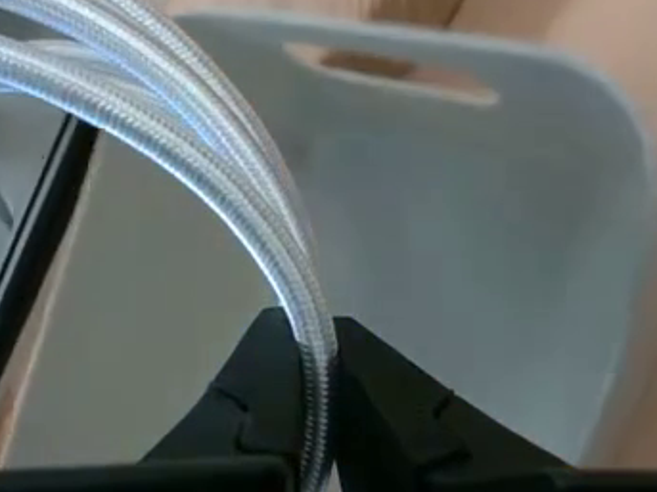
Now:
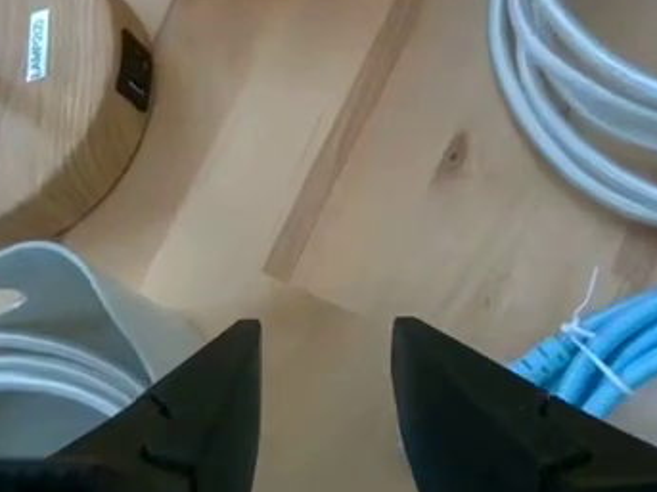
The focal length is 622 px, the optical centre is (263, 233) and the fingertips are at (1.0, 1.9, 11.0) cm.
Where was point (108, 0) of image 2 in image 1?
out of view
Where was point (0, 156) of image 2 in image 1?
[294, 1]
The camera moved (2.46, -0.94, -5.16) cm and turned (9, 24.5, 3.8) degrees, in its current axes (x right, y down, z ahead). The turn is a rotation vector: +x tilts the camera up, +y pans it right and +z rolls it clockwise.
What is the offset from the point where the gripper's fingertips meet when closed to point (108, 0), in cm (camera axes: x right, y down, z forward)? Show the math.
In image 1: out of view, so can't triangulate
Depth by eye ≈ 25.4 cm
Right of the camera = (x - centre x) · depth / focal length = (108 - 263) · 25.4 / 622 = -6.3 cm
Down from the camera = (y - centre y) · depth / focal length = (0 - 233) · 25.4 / 622 = -9.5 cm
From the fingertips = (right, down, depth) - fingertips = (-6.3, -9.5, 25.4) - (1.0, 1.9, 11.0) = (-7.3, -11.4, 14.4) cm
Is that point where the fingertips would close? no
